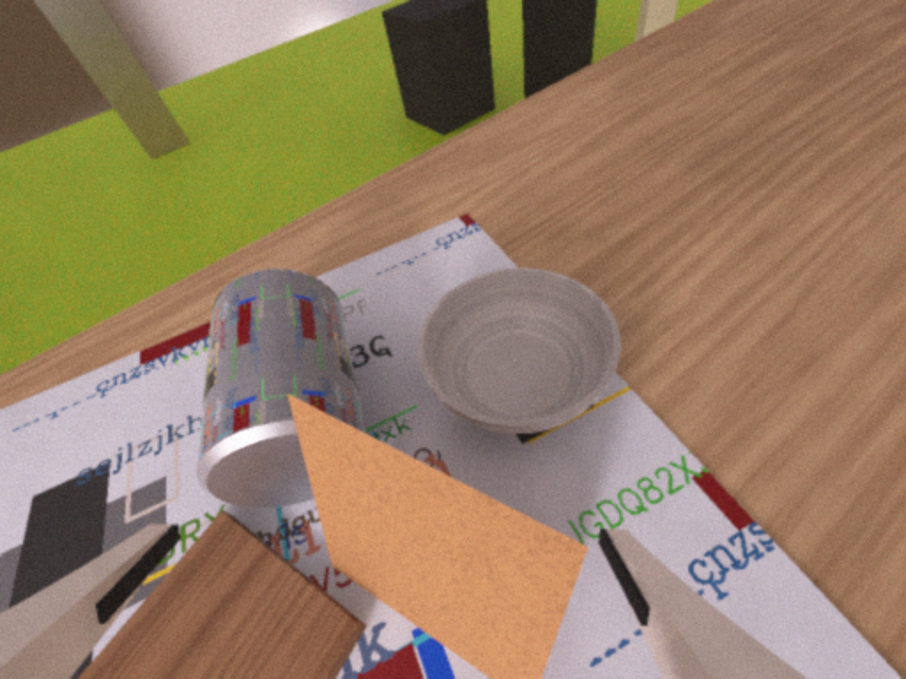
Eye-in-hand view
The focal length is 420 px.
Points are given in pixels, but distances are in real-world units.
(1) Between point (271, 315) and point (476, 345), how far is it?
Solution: 119 mm
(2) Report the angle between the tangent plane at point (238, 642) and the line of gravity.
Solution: 90 deg
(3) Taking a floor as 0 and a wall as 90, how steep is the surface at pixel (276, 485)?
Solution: 90 deg
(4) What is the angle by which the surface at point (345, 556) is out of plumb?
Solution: 20 deg
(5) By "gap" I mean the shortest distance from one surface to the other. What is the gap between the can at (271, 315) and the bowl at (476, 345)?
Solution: 35 mm
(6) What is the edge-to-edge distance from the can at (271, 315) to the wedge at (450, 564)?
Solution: 9 mm
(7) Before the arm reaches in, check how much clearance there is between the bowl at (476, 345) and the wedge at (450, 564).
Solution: 45 mm
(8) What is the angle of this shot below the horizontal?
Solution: 50 deg
